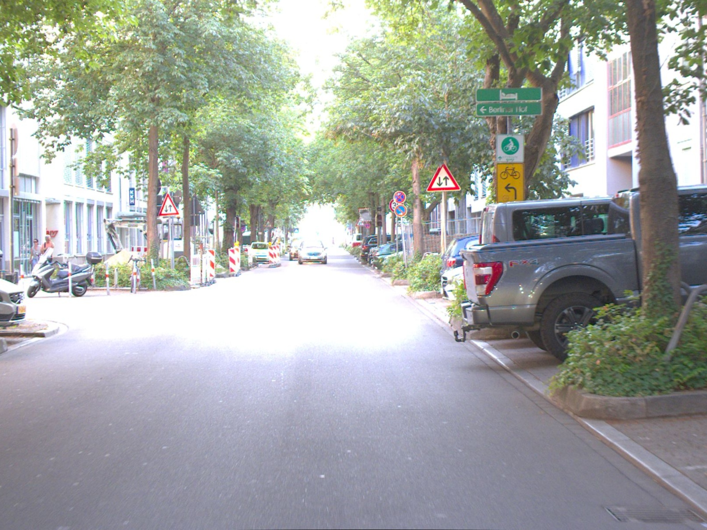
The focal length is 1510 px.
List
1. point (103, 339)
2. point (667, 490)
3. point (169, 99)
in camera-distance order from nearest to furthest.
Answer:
point (667, 490)
point (103, 339)
point (169, 99)

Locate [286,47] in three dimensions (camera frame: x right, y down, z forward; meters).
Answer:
(-2.11, -6.77, 47.33)

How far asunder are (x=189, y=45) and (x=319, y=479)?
3518cm

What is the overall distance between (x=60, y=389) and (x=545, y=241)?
6684 millimetres

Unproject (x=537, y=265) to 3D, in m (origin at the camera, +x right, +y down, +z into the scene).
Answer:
(2.13, 0.00, 17.50)

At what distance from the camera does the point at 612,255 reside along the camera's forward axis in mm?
17492

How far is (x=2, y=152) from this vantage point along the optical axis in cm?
5252

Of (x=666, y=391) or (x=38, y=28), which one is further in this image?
(x=38, y=28)

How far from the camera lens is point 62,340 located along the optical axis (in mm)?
23002

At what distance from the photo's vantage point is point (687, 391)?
1263 centimetres

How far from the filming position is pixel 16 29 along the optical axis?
2494 centimetres

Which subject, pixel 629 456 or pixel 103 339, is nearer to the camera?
pixel 629 456

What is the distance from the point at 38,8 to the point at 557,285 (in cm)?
1131

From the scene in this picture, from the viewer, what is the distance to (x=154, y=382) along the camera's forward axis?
16.0 metres

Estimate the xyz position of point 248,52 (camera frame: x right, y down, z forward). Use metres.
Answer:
(-3.31, -6.62, 47.42)

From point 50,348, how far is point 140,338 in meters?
2.08

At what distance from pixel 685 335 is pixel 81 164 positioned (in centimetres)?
4708

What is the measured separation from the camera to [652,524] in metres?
8.31

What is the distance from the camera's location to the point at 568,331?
57.1 feet

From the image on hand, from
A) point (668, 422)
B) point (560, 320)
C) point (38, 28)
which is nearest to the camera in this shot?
point (668, 422)

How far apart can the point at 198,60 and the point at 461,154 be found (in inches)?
411

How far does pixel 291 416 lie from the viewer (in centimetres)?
1285
